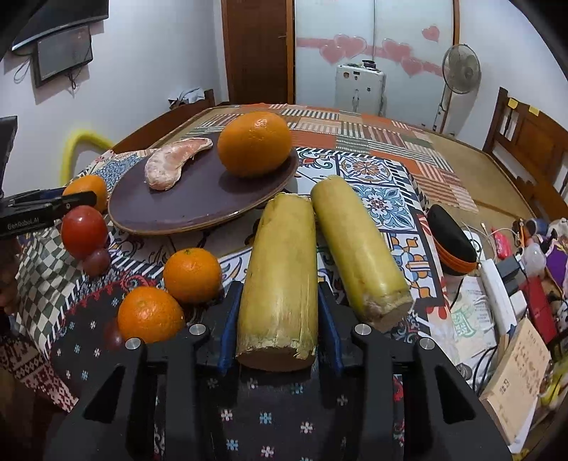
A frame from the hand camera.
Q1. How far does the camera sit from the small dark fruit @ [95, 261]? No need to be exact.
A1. approximately 127 mm

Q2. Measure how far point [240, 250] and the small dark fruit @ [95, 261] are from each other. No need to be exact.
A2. approximately 120 mm

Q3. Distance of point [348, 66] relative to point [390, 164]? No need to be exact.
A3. approximately 1560 mm

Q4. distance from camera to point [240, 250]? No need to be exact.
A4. approximately 153 mm

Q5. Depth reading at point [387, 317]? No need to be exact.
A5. approximately 88 mm

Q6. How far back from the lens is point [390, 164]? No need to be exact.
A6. approximately 241 mm

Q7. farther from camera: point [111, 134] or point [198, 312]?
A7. point [111, 134]

